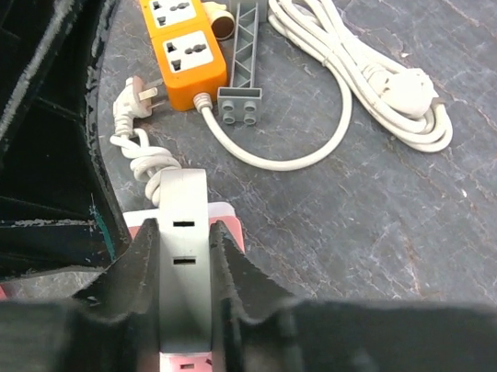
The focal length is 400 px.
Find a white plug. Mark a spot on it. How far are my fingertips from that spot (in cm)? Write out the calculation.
Where the fingertips would meet: at (187, 227), depth ≈ 15.0 cm
White plug: at (404, 88), depth ≈ 26.7 cm
Ahead = object depth - fingertip depth = 26.7 - 15.0 = 11.7 cm
Right of the fingertips ≈ 14.5 cm
Down from the fingertips ≈ -8.0 cm
Total distance = √(ahead² + right² + down²) = √(11.7² + 14.5² + (-8.0)²) = 20.3 cm
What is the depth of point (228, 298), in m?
0.08
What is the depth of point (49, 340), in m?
0.04
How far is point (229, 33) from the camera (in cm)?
34.3
